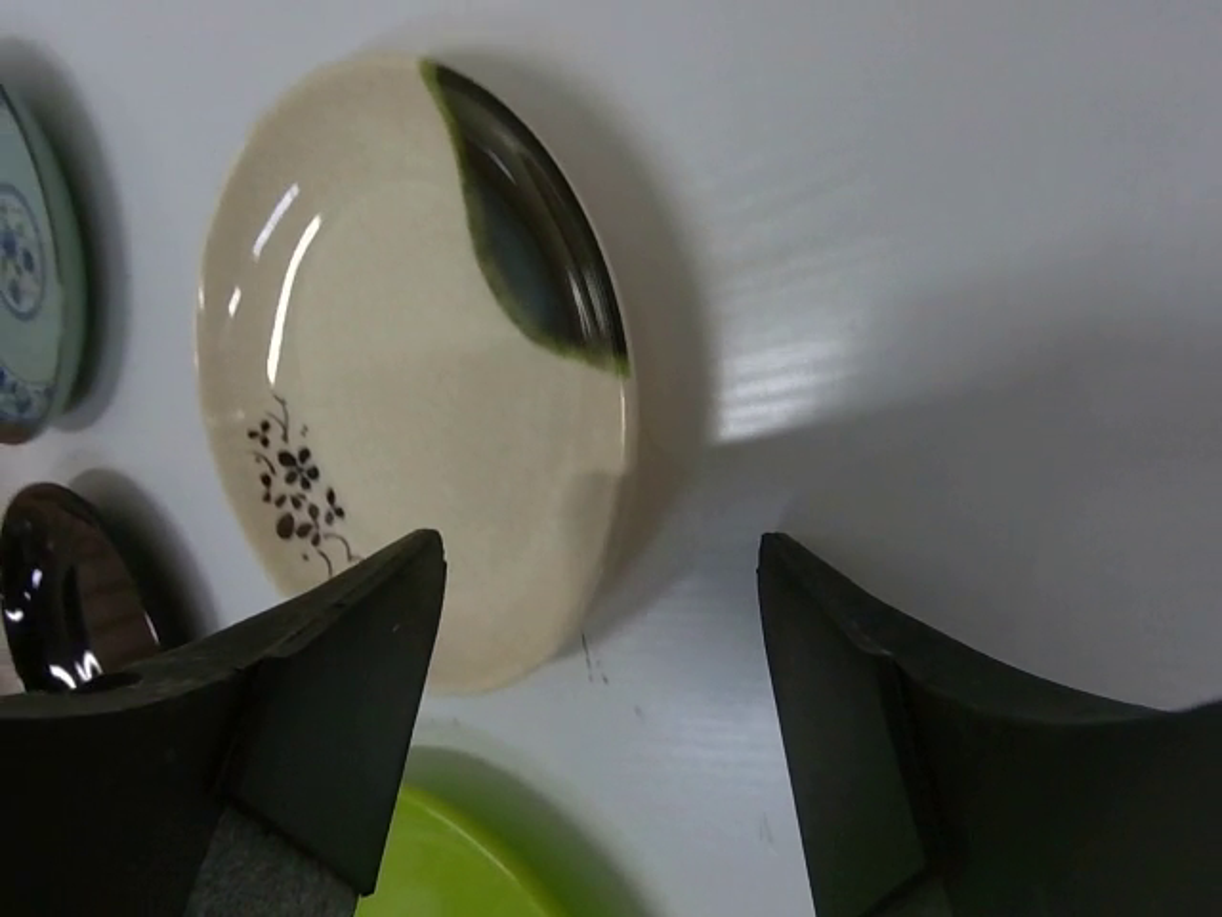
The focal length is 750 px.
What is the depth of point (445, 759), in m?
0.217
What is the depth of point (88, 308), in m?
0.285
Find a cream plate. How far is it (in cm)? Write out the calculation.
Location: (413, 352)
Edges: (336, 66), (491, 686)
Apparent span = √((491 - 336)² + (686 - 66)²) = 639 px
Physical span ≈ 15.0 cm
Depth = focal length × physical span / apparent span = 750 × 15.0 / 639 = 17.6 cm
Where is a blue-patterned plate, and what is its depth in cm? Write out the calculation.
Location: (41, 335)
Edges: (42, 134), (42, 426)
Apparent span = 426 - 134 = 292 px
Physical span ≈ 11.0 cm
Depth = focal length × physical span / apparent span = 750 × 11.0 / 292 = 28.3 cm
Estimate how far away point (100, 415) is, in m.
0.296
